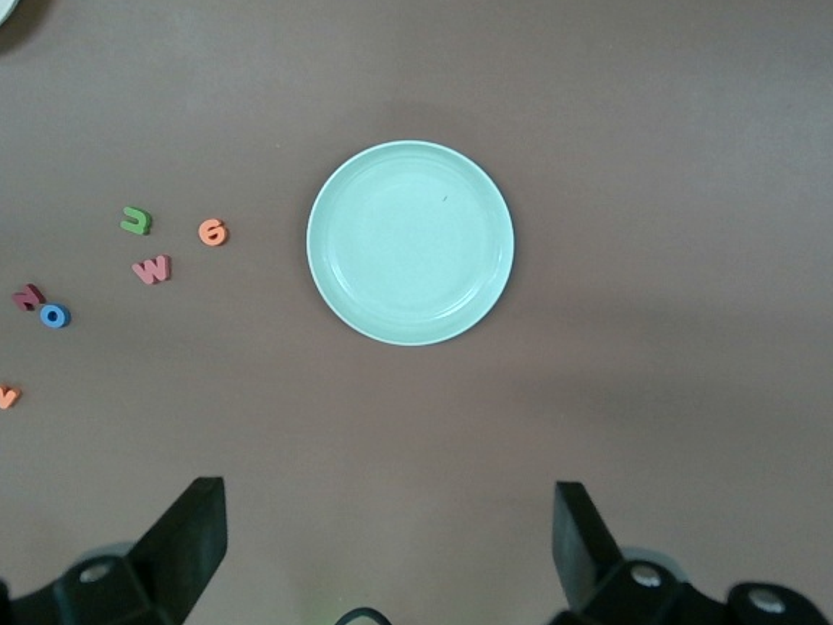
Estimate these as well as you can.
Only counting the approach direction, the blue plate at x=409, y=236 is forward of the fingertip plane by 0.403 meters.
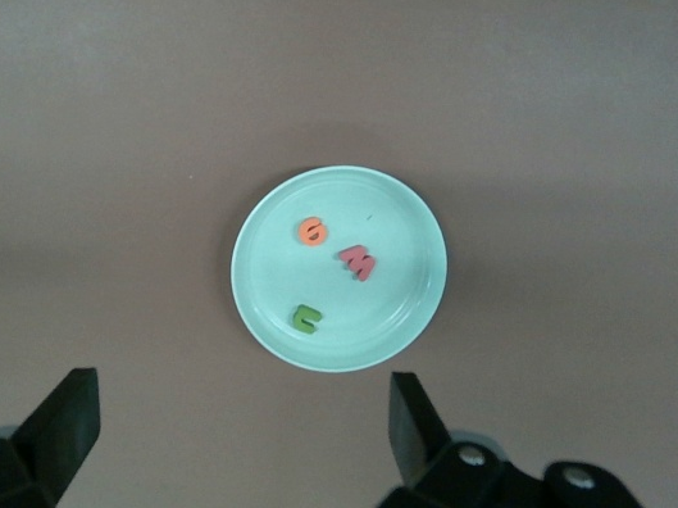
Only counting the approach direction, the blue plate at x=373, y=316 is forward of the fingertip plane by 0.313 meters.
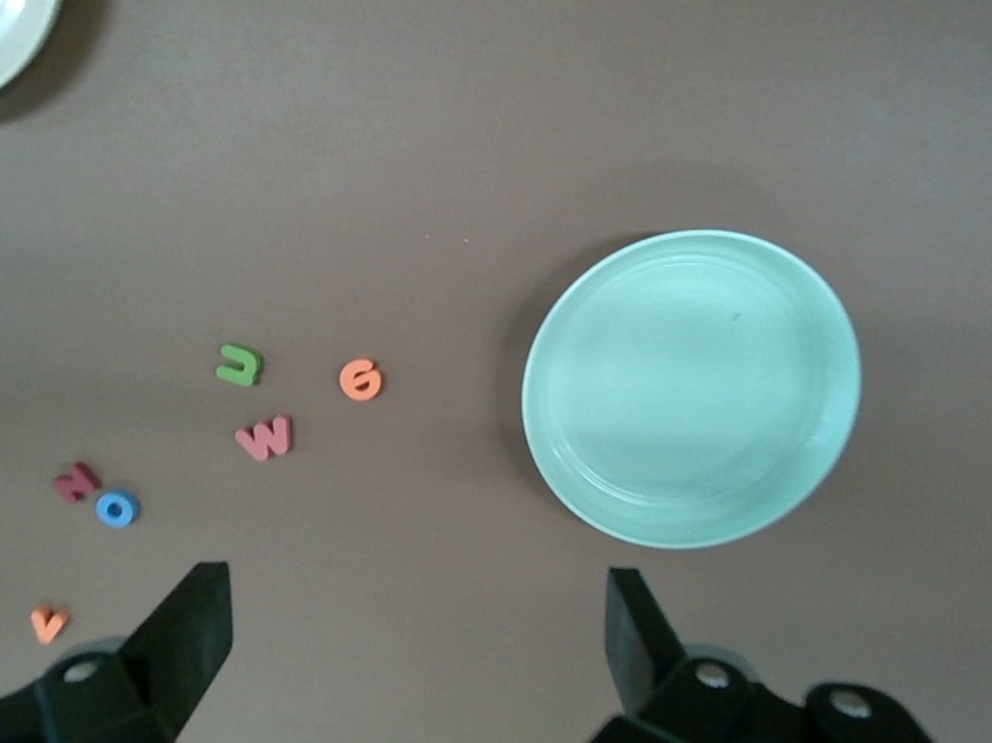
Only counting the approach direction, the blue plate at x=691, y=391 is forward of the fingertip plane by 0.236 meters.
